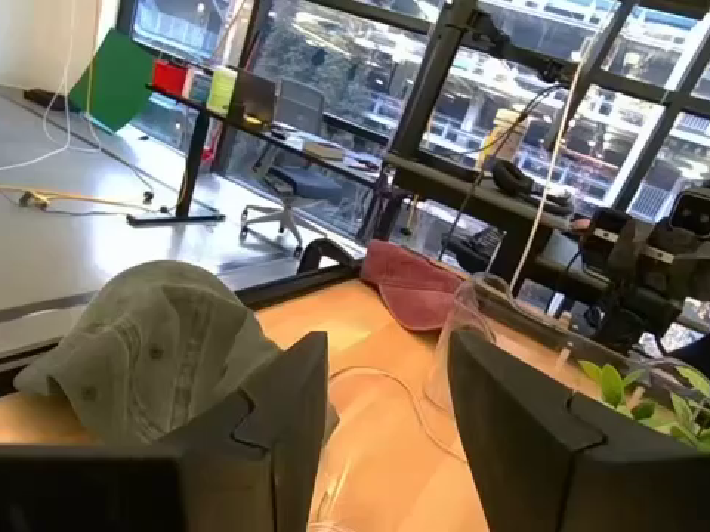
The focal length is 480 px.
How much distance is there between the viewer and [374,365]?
505 millimetres

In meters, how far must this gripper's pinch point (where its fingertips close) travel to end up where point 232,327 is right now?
0.283

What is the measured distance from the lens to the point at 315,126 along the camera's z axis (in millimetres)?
3610

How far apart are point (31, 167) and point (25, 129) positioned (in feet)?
3.062

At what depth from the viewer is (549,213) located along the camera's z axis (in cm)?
116.0

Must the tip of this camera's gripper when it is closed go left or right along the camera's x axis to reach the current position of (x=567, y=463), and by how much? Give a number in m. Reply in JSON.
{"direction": "right", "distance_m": 0.018}

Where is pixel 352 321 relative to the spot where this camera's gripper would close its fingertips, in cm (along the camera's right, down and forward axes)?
(-1.1, 4.7, 47.4)

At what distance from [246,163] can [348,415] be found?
14.200 ft

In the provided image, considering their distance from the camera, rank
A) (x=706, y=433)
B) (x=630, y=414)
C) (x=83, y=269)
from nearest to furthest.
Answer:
(x=706, y=433)
(x=630, y=414)
(x=83, y=269)

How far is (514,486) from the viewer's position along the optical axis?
0.073 metres

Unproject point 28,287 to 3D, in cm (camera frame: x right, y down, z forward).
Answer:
(-140.6, 9.2, 201.9)

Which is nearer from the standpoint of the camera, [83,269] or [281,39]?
[83,269]

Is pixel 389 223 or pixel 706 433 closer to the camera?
pixel 706 433

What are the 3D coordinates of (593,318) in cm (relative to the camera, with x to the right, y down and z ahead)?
(41.4, 9.1, 83.4)

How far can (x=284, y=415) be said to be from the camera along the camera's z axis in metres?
0.066

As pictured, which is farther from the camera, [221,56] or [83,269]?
[221,56]

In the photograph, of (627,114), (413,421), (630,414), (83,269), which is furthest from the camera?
(627,114)

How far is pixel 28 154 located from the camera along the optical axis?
344.9 cm

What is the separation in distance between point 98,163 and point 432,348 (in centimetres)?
399.5

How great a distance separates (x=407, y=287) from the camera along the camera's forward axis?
0.688 meters

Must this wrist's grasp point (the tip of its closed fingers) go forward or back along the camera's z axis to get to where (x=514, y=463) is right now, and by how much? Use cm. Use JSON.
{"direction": "back", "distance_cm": 3.7}

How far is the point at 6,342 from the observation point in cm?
164.5

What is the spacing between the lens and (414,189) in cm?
121.9

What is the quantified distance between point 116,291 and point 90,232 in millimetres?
2709

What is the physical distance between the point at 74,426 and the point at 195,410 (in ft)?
0.241

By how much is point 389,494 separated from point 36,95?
18.318ft

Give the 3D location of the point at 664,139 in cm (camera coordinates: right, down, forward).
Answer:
(210.4, -85.9, 327.2)
